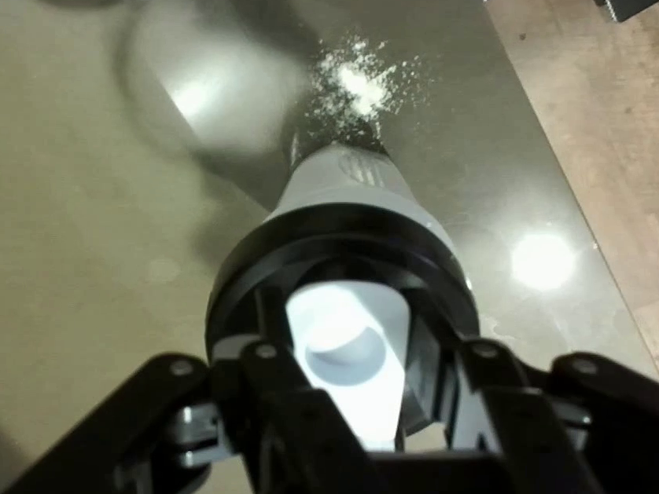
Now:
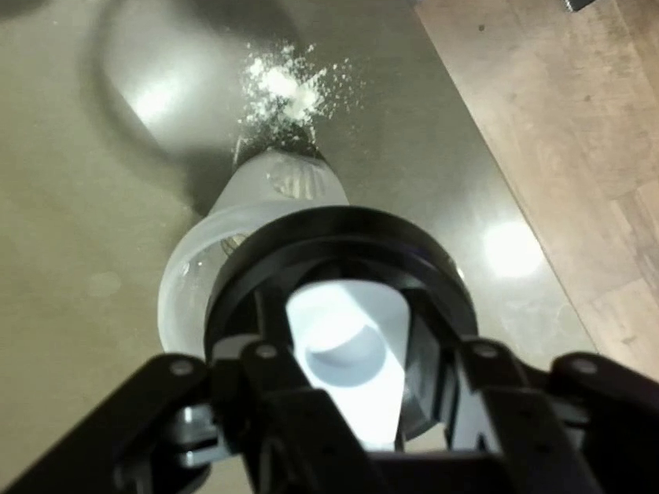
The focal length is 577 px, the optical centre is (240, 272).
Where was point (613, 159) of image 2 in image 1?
[652, 172]
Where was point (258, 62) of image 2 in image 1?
[329, 57]
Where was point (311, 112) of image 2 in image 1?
[378, 108]
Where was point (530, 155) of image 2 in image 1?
[567, 166]
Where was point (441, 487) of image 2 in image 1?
on the gripper
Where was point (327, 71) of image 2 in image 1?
[396, 68]
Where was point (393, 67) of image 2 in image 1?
[462, 65]
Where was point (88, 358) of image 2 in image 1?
[141, 343]
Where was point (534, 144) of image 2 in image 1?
[571, 155]
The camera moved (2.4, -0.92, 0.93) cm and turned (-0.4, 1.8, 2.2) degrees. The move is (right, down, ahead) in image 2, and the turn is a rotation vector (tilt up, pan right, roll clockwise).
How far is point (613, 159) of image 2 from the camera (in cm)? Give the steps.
Match in image 1: (652, 172)
Lens distortion: small
Without the rotation = (652, 172) rotated by (0.4, -1.8, -2.2) degrees = (622, 155)
Parallax in x = 622 − 613 = 9 px, too small to triangulate
Depth ≈ 120.1 cm
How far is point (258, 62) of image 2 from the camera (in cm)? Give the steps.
Match in image 1: (329, 57)
Lens distortion: small
Without the rotation = (329, 57) rotated by (0.4, -1.8, -2.2) degrees = (302, 50)
Parallax in x = 302 − 258 = 44 px
Pixels from centre = 302 − 240 = 62 px
Depth = (focal length × move right − pixels from centre × move ahead) ÷ parallax = (577 × 2.4 − 62 × 0.93) ÷ 44 = (1384.8 − 57.66) ÷ 44 = 1327.14 ÷ 44 = 30.2 cm
